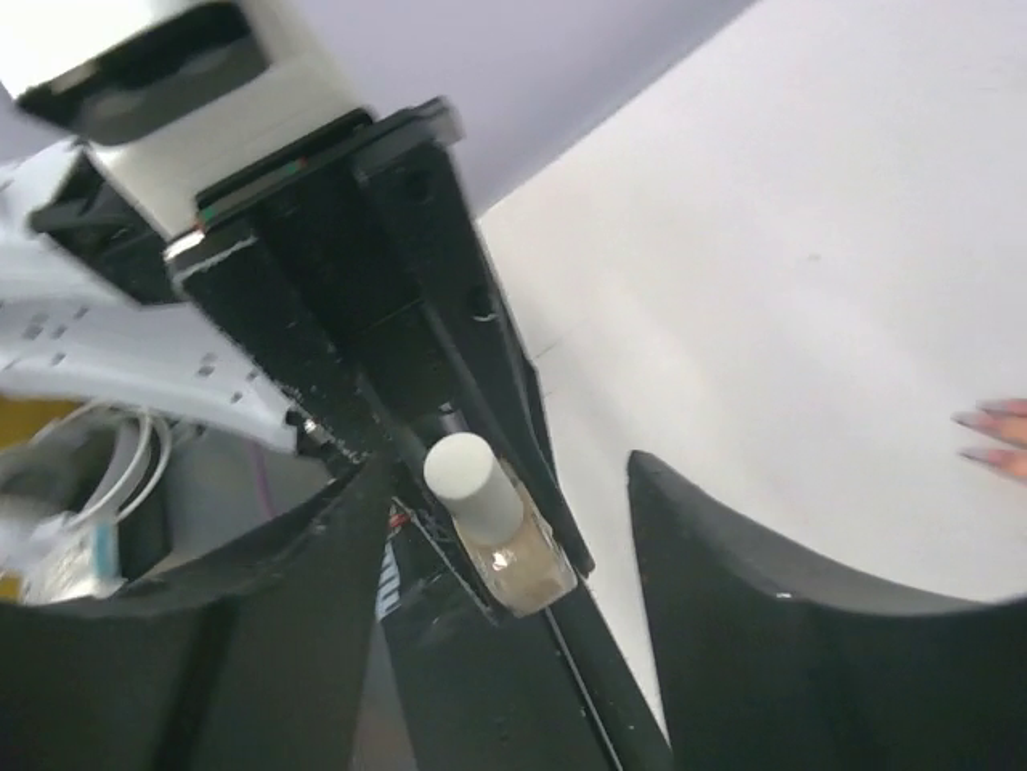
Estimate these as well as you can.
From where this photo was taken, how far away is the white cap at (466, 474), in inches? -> Depth: 5.0 in.
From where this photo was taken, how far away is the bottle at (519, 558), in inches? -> Depth: 5.6 in.
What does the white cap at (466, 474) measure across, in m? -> Around 0.014 m, I'd say.
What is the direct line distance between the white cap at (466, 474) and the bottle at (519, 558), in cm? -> Around 2.8 cm.
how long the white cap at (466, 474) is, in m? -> Around 0.026 m long.
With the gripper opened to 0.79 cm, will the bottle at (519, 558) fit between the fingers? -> nope
